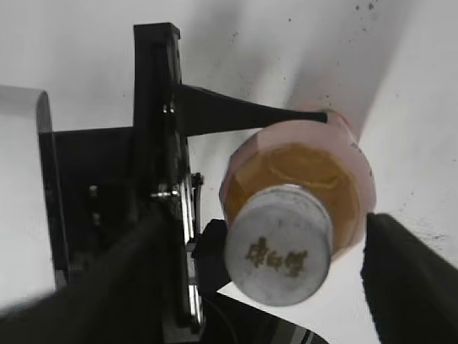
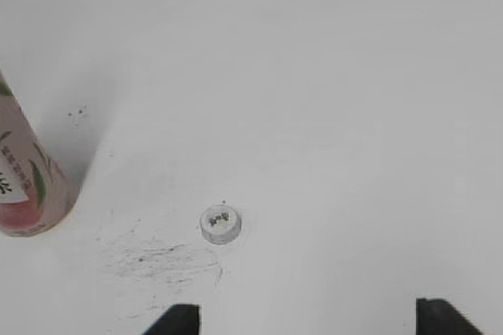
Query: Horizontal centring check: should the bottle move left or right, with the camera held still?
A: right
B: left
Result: A
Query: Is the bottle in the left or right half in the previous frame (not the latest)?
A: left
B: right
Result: B
